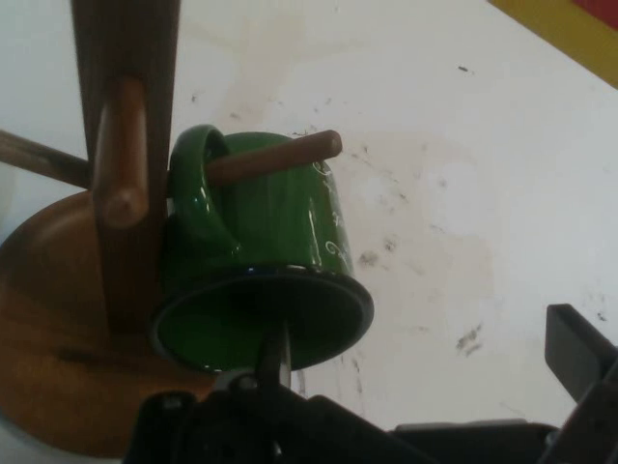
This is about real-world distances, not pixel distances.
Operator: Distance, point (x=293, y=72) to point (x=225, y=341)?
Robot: Roughly 24.3 centimeters
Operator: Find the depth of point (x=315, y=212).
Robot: Roughly 23.0 centimeters
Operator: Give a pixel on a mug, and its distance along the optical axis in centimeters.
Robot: (x=262, y=233), 21.1 centimeters
